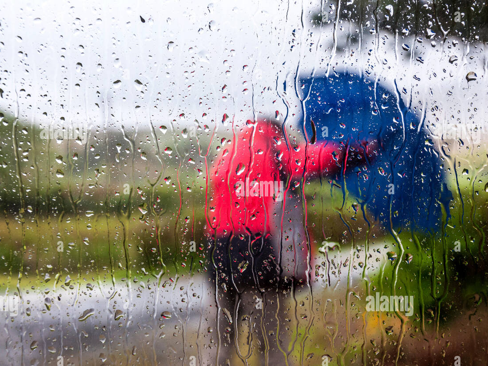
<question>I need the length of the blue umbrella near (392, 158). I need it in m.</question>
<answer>1.030 m</answer>
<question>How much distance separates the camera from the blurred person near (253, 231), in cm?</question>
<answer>180.2 cm</answer>
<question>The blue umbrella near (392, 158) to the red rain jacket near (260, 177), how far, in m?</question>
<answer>0.722 m</answer>
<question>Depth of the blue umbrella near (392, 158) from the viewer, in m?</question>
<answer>1.809 m</answer>
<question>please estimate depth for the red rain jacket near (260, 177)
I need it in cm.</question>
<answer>180.0 cm</answer>
